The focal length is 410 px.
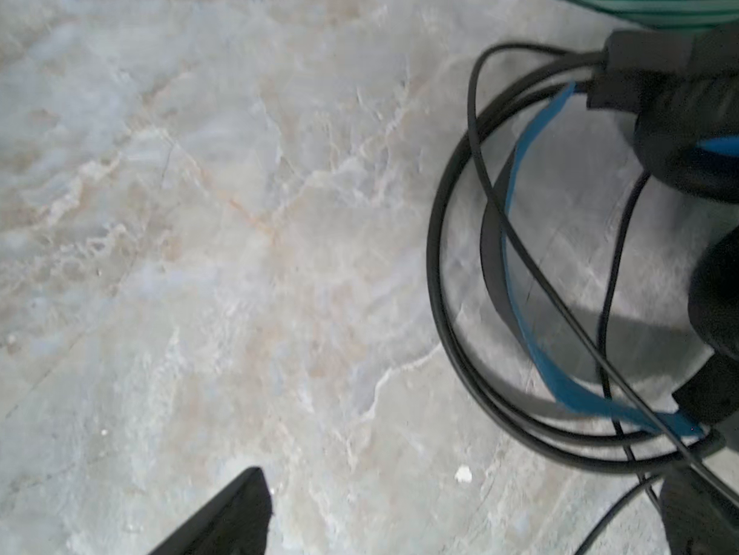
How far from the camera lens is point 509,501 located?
202 millimetres

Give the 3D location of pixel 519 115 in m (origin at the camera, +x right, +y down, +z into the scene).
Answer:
(0.083, -0.084, 0.210)

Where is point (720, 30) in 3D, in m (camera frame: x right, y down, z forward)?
(0.142, -0.095, 0.134)

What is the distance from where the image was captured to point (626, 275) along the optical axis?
0.204 meters

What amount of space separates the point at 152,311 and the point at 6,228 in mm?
67

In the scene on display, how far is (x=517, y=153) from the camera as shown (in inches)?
6.66

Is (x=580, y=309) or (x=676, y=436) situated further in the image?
(x=580, y=309)

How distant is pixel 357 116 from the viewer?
0.215 metres

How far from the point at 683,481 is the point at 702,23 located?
0.278m

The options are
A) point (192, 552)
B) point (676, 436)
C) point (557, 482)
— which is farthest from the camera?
point (557, 482)

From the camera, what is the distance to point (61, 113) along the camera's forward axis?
0.718 ft

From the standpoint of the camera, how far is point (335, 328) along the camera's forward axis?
0.210 meters

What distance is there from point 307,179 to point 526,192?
0.376 feet

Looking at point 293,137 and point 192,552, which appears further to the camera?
point 293,137

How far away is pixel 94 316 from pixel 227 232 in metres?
0.063

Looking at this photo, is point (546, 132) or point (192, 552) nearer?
point (192, 552)

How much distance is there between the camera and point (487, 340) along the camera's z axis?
0.676 feet

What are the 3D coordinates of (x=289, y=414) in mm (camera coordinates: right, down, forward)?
(-34, 59, 209)

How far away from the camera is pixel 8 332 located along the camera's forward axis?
0.215 metres

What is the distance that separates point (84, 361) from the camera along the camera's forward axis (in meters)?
0.213

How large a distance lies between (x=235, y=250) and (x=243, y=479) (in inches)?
4.98

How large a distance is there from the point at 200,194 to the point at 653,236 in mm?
238

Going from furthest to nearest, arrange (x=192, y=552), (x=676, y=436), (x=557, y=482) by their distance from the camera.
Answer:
(x=557, y=482) > (x=676, y=436) > (x=192, y=552)
